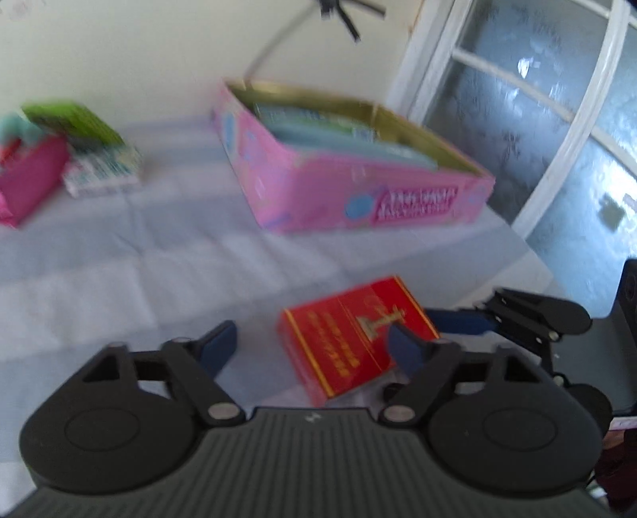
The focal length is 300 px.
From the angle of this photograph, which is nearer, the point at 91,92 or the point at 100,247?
the point at 100,247

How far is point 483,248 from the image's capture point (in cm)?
32.3

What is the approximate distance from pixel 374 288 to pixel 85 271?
0.189 m

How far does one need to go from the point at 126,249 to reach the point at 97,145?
149 millimetres

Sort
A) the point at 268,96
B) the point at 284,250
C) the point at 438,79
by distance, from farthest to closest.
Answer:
the point at 438,79 > the point at 268,96 > the point at 284,250

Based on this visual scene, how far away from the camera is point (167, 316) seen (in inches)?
6.01

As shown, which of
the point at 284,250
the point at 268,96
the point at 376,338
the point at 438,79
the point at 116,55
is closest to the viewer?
the point at 376,338

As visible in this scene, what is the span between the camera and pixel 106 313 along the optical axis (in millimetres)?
139

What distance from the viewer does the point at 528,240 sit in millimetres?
473

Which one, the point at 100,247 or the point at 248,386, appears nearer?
the point at 248,386

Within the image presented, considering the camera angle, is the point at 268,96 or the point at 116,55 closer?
the point at 116,55

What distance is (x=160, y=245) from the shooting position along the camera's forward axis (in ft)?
0.623

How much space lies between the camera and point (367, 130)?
0.458 metres

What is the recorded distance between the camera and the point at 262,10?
343 mm

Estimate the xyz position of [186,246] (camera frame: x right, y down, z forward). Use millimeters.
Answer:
(-87, -7, 197)

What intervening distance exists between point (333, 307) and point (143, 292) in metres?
0.114

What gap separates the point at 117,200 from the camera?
21.1cm

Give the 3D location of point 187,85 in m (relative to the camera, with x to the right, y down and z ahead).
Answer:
(-0.190, -0.264, 0.375)

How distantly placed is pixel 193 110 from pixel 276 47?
0.176 m

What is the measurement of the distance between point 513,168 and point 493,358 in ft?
1.920

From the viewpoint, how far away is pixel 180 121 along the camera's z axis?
38.8cm

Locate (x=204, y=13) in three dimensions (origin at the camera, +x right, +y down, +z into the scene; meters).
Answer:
(-0.154, -0.352, 0.303)

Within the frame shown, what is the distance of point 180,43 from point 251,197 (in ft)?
0.982
